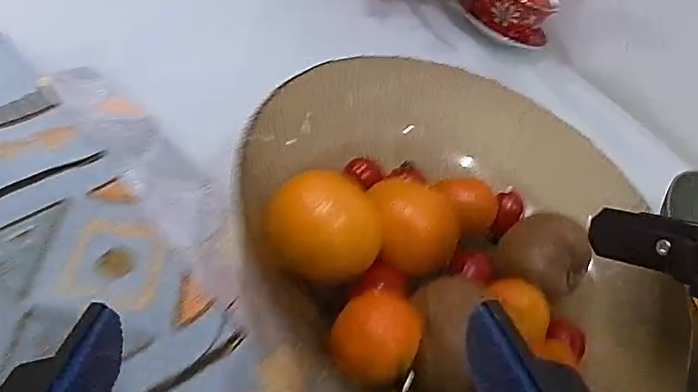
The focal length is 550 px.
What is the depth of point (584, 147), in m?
0.343
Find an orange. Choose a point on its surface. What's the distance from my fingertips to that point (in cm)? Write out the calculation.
Where the fingertips would meet: pixel (288, 313), depth ≈ 13.1 cm
Orange: pixel (322, 219), depth ≈ 24.7 cm
Ahead = object depth - fingertip depth = 24.7 - 13.1 = 11.6 cm
Right of the fingertips ≈ 1.5 cm
Down from the fingertips ≈ -1.2 cm
Total distance = sqrt(ahead^2 + right^2 + down^2) = sqrt(11.6^2 + 1.5^2 + (-1.2)^2) = 11.8 cm
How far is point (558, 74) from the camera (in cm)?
59.8
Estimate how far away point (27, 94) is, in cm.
33.2
